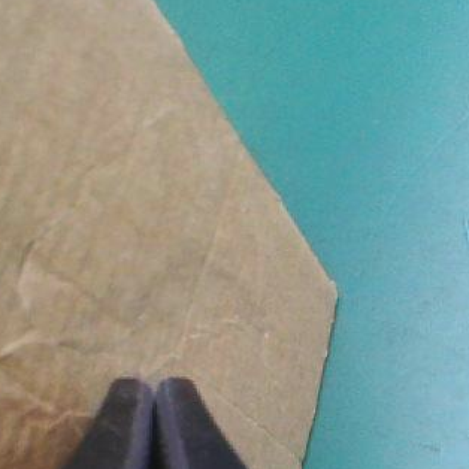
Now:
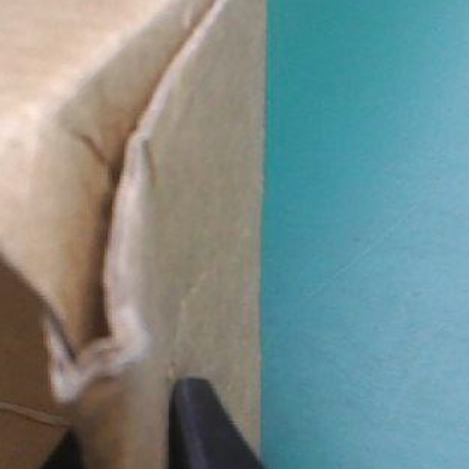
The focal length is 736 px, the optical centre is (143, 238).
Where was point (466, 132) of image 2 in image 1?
out of view
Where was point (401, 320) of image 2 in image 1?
out of view
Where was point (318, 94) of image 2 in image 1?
out of view
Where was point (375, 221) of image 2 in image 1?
out of view
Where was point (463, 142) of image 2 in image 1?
out of view
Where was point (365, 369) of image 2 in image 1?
out of view
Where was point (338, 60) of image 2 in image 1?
out of view
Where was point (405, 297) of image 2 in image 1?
out of view
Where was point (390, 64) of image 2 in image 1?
out of view
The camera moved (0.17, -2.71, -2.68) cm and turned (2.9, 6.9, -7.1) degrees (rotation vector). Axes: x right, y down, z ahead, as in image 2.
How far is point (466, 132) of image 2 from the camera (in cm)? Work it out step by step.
Same point in image 1: out of view, so can't triangulate
Estimated depth ≈ 29.4 cm
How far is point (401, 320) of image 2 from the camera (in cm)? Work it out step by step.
Same point in image 1: out of view, so can't triangulate
Estimated depth ≈ 26.3 cm
